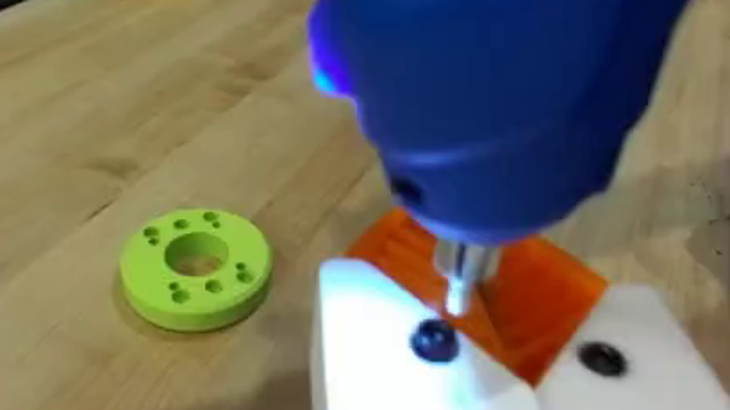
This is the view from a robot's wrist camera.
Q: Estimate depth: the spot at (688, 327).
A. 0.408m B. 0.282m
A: A.
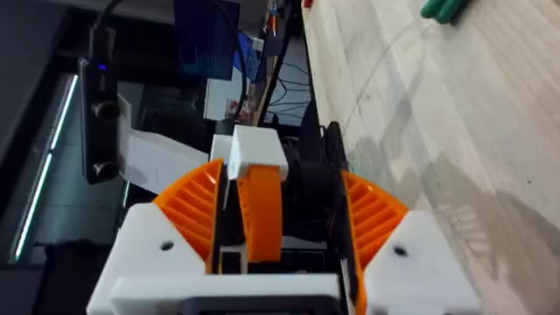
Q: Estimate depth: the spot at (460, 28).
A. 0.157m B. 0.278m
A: B.
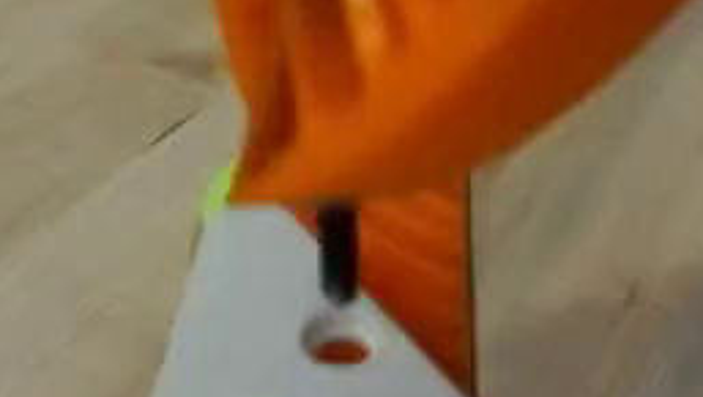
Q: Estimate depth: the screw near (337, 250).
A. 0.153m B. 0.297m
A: A.
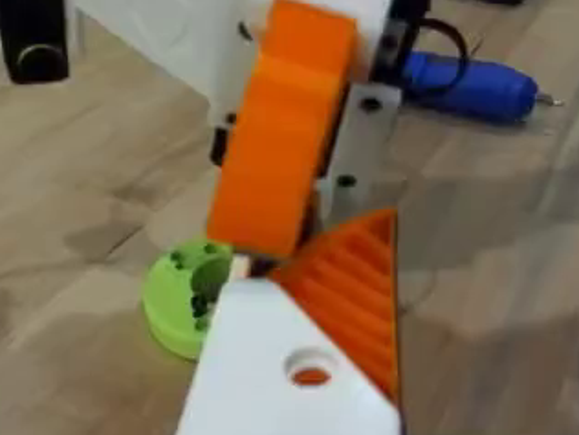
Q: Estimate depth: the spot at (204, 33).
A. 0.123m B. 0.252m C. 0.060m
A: B.
